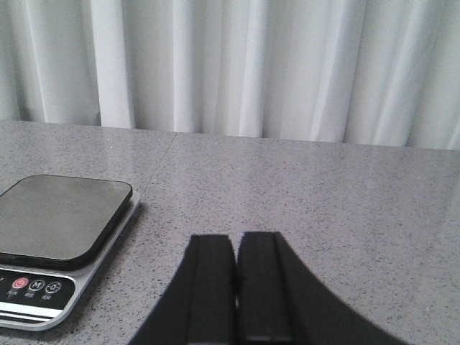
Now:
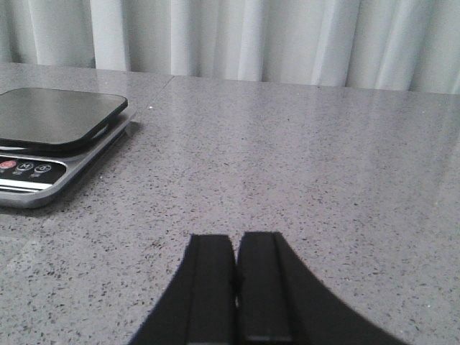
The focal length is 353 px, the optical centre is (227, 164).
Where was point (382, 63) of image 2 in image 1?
[379, 118]
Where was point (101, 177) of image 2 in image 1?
[107, 283]
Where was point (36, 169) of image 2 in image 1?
[47, 288]
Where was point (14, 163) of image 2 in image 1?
[26, 281]
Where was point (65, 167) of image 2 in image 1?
[74, 285]
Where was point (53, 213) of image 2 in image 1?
[63, 336]
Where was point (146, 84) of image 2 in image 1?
[150, 146]
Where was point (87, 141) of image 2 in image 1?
[94, 251]
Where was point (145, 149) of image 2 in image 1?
[149, 240]
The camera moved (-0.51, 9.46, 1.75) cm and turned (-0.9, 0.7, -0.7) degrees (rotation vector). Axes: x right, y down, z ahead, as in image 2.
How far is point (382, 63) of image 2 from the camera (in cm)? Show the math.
Same point in image 1: (379, 118)
Lens distortion: small
With the camera's turn undone = (379, 118) rotated by (0.9, -0.7, 0.7) degrees = (375, 114)
Disparity in y = 114 - 63 = 51 px
Pixels from centre = 114 - 164 = -50 px
Depth = (focal length * move down - pixels from centre * move ahead) / disparity = (353 * 9.46 - (-50) * 1.75) / 51 = (3339.38 - (-87.5)) / 51 = 3426.88 / 51 = 67.2 cm
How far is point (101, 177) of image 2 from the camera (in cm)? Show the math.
Same point in image 1: (107, 283)
Lens distortion: small
With the camera's turn undone = (107, 283) rotated by (0.9, -0.7, 0.7) degrees = (101, 276)
Disparity in y = 276 - 177 = 99 px
Pixels from centre = 276 - 164 = 112 px
Depth = (focal length * move down - pixels from centre * move ahead) / disparity = (353 * 9.46 - 112 * 1.75) / 99 = (3339.38 - 196) / 99 = 3143.38 / 99 = 31.8 cm
